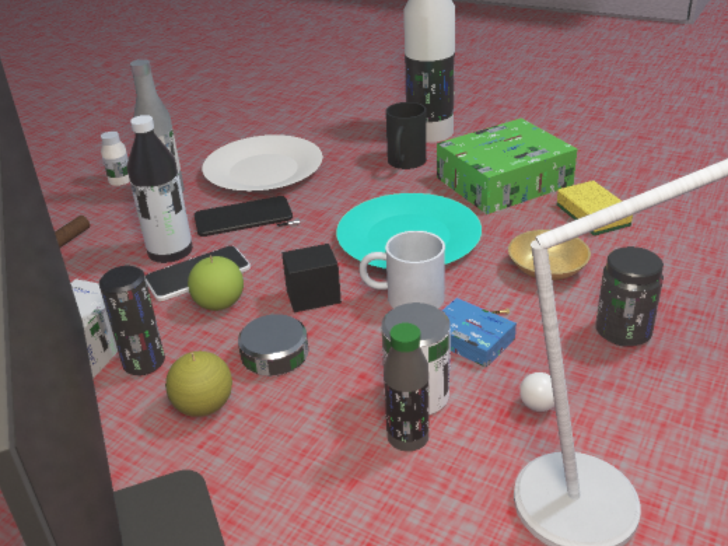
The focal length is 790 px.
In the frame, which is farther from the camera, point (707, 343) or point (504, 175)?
point (504, 175)

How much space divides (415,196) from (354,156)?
0.683 feet

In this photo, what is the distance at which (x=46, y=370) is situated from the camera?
1.441 feet

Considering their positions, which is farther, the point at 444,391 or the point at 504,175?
the point at 504,175

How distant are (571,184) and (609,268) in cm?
39.3

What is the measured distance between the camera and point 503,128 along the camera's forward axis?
1.340m

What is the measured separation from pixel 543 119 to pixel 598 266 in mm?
488

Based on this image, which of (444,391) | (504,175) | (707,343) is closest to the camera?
(444,391)

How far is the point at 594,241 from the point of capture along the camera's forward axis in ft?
3.827

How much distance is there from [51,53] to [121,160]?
2.693 feet

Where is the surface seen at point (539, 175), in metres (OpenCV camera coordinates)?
(0.275, -0.153, 1.255)

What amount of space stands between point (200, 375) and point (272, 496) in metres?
0.155

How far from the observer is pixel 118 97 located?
1726 mm

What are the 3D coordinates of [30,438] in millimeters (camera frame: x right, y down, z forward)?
(-137, 68, 324)

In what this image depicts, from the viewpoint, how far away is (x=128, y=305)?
90.8 centimetres

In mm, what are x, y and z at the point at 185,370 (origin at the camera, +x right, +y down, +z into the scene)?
(-198, 108, 876)

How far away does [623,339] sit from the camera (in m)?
0.964

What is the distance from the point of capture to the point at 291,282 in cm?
103.2

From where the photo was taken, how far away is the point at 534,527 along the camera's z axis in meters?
0.755

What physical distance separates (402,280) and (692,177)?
0.478 meters

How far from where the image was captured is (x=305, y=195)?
52.05 inches

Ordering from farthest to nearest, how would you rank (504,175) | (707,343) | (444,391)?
(504,175) → (707,343) → (444,391)
